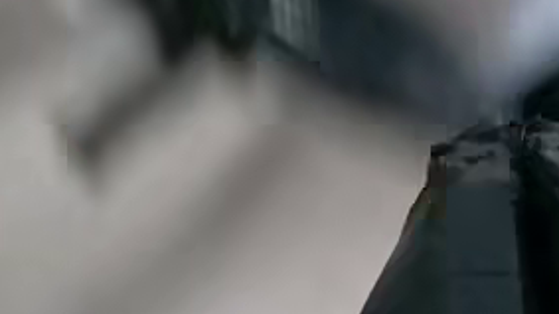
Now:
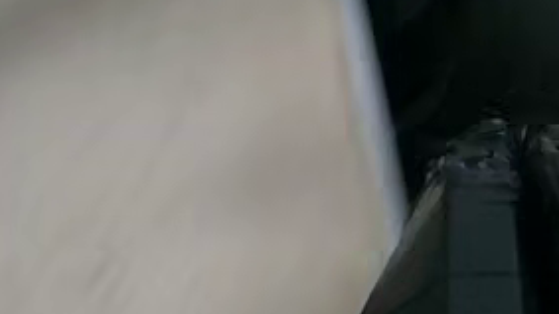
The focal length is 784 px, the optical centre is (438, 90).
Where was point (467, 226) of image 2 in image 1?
on the gripper
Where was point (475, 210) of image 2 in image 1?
on the gripper
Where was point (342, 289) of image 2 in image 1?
out of view
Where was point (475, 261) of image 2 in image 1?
on the gripper
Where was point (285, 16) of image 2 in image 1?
hidden
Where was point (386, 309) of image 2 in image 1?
on the gripper
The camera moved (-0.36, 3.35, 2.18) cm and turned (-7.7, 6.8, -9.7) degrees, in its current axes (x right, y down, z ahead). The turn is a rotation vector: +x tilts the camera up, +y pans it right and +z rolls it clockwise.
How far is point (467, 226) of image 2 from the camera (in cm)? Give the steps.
Match in image 1: it moves with the camera, so can't triangulate
Depth ≈ 6.9 cm
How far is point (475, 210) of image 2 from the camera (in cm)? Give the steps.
Match in image 1: it moves with the camera, so can't triangulate
Depth ≈ 7.0 cm
